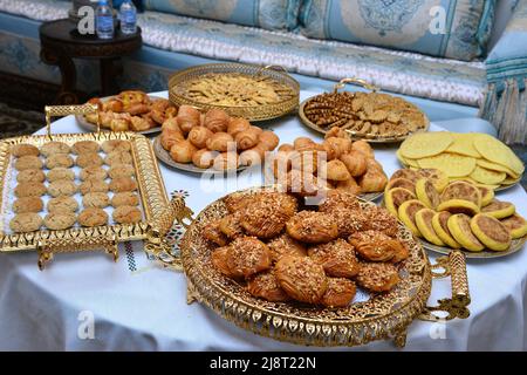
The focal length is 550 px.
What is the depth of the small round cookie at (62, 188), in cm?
103.2
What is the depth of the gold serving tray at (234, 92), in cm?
150.2
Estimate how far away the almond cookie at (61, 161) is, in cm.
112.6
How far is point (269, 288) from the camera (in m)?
0.730
